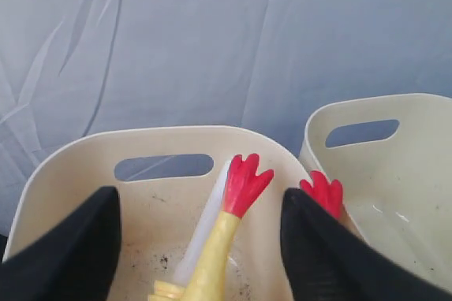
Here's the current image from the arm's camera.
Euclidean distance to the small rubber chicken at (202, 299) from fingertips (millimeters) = 114
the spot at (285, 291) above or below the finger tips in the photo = below
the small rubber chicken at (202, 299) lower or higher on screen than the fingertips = lower
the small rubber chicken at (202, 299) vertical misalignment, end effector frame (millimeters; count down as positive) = 97
